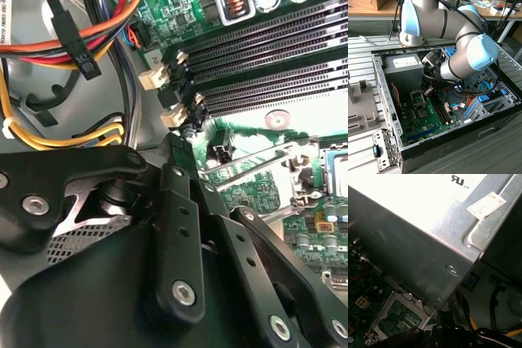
[INFO] camera-to-point at 207,288 distance: 3.0 inches
[INFO] the point at 145,108 camera distance: 6.3 inches
[INFO] depth to the point at 145,269: 2.9 inches
